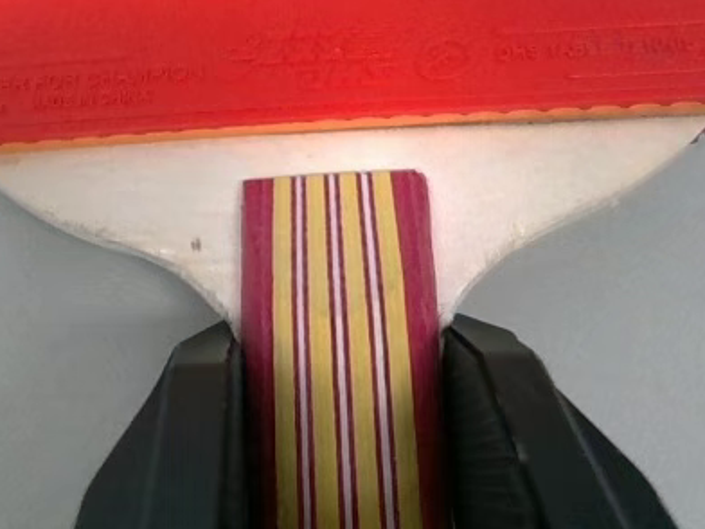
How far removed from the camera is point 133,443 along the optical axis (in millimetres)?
65

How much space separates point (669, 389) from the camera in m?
0.112

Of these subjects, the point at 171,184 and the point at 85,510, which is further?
the point at 171,184

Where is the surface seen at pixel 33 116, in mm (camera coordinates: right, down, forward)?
(-45, -21, 96)

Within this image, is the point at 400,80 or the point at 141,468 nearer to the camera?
the point at 141,468

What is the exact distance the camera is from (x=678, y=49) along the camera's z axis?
0.106 metres

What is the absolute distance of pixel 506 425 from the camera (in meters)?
0.068

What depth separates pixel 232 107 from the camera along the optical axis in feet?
0.321

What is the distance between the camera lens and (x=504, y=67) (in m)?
0.102

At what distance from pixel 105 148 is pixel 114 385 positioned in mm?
35

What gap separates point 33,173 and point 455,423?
0.065m

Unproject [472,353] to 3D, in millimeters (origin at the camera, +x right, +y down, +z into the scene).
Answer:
(13, 10, 78)

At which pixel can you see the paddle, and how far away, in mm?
(342, 116), 98 mm

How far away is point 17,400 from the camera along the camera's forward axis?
0.099 metres

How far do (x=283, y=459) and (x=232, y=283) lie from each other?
24mm

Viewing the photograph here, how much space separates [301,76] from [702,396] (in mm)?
76

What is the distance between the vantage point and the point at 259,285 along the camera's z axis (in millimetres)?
87
